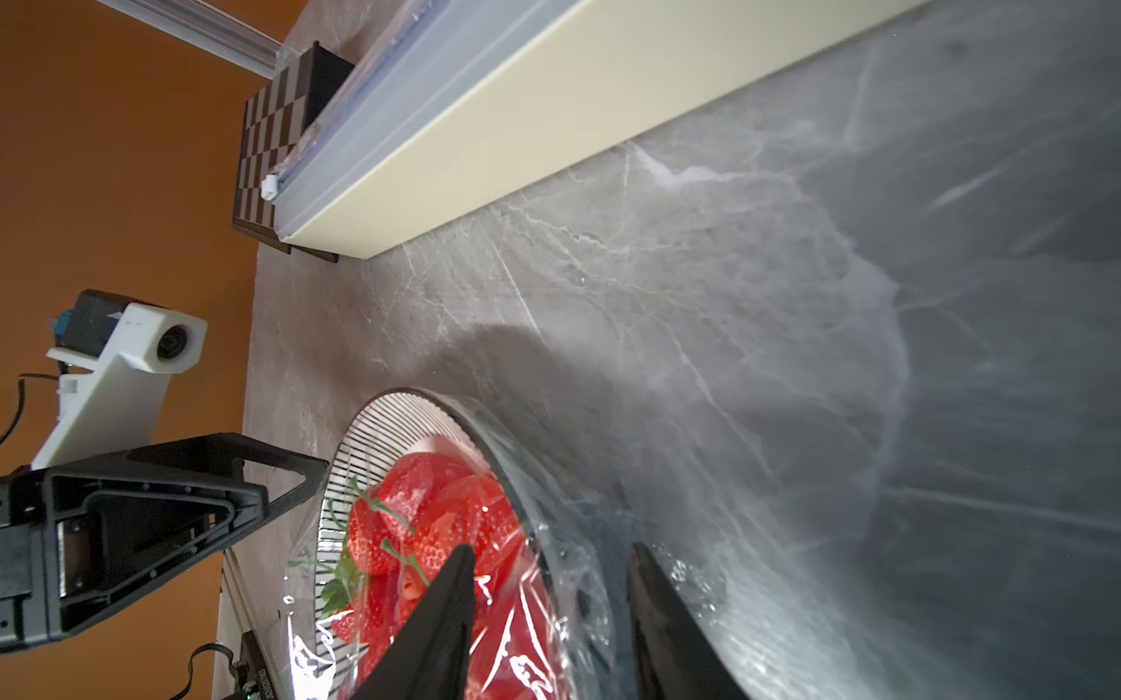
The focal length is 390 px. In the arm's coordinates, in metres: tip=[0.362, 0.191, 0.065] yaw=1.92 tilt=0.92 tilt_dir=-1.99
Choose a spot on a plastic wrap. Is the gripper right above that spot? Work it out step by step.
Plastic wrap: pixel (469, 489)
Going straight down, the gripper lands at: (656, 519)
Error right in the image ≈ -0.063 m
Error up in the image ≈ 0.004 m
Image right, in the arm's axes = (cos(yaw), sin(yaw)) = (cos(1.92), sin(1.92)) = (-0.342, 0.940)
Image up, in the arm's axes = (-sin(yaw), cos(yaw)) = (-0.940, -0.342)
Move = error right · image right + error up · image up = -0.063 · (-0.342, 0.940) + 0.004 · (-0.940, -0.342) = (0.018, -0.061) m
Goal = tip + move = (0.362, 0.191) + (0.018, -0.061) = (0.380, 0.130) m
Length of the move = √(0.018² + (-0.061)²) = 0.064 m
Lined up (within 0.02 m)? 0.064 ≥ 0.02, so no
